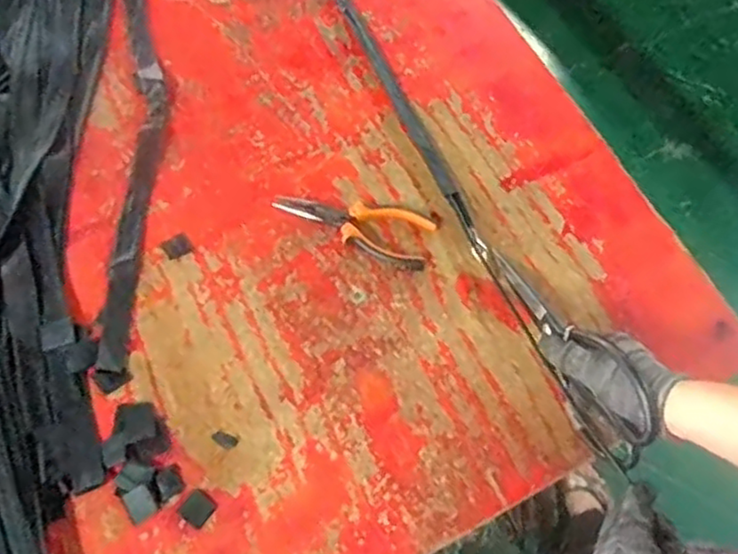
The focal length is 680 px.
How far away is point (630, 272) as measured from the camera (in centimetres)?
66.9

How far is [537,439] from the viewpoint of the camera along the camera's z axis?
23.91 inches

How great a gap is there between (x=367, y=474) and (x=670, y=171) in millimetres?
1311

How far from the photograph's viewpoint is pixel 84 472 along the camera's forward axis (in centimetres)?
60.3

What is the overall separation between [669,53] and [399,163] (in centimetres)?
141.5

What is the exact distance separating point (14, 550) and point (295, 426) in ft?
0.78

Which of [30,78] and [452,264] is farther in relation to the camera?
[30,78]

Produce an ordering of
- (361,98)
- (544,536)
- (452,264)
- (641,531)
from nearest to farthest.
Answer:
(641,531), (452,264), (361,98), (544,536)

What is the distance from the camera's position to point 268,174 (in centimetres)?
71.2

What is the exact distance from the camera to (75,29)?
2.600 ft

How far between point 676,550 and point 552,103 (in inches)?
18.30

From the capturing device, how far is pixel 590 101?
163.0cm

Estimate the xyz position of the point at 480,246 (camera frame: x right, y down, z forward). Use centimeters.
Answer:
(11.1, -3.1, 66.8)

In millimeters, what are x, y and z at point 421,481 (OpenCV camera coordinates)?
(46, 175, 596)

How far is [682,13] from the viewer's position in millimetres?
1837

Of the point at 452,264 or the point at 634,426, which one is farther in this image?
the point at 452,264

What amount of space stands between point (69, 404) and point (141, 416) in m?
0.06

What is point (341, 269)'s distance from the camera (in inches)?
26.40

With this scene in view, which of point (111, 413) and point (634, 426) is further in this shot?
point (111, 413)

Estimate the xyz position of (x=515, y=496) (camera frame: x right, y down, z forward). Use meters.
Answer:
(0.125, 0.186, 0.588)

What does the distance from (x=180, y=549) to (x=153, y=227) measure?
0.31m

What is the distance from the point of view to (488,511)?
0.58 metres

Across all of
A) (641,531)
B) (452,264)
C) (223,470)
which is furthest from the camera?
(452,264)
